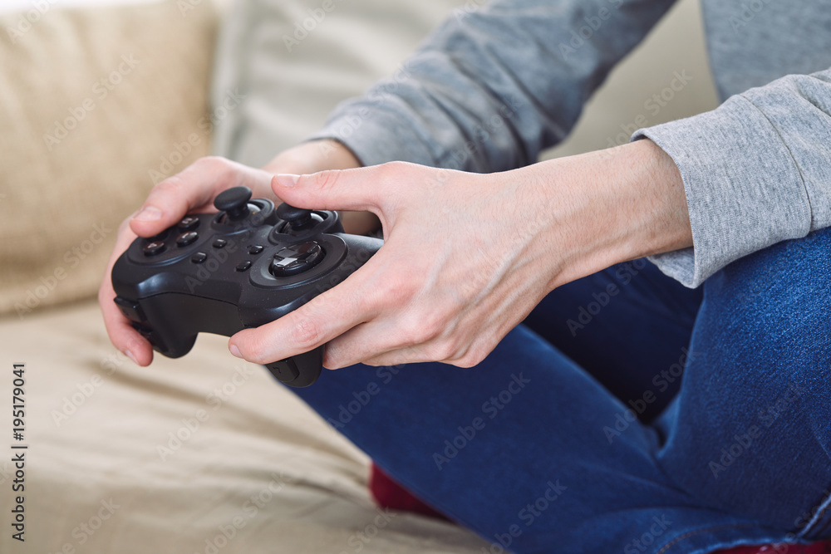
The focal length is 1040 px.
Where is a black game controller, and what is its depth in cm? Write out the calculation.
Pixel: (237, 274)
Edges: (117, 296), (381, 244)
Size in pixels = √((381 - 117)² + (296 - 244)²) = 269 px
Physical size ≈ 13.5 cm
Depth = focal length × physical size / size in pixels = 1040 × 13.5 / 269 = 52.2 cm
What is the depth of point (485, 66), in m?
0.697
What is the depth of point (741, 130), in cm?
48.9
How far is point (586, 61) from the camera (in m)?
0.707
